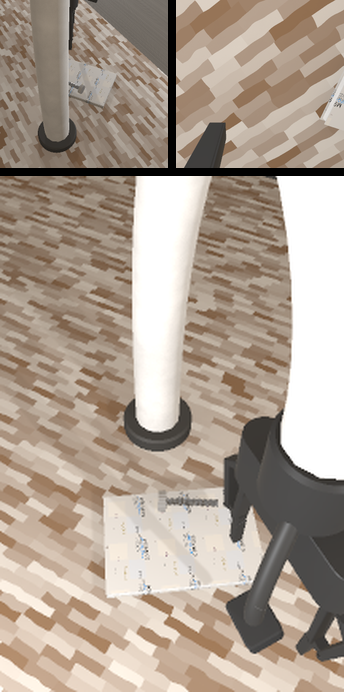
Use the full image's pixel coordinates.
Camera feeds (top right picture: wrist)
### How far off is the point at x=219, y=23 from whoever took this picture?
15.3cm

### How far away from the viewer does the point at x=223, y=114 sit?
17.5cm

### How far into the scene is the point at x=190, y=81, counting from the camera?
16.4cm

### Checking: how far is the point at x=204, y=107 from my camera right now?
17.2cm

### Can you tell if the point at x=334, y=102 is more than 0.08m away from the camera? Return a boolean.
true

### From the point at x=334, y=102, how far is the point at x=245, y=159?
10.1cm

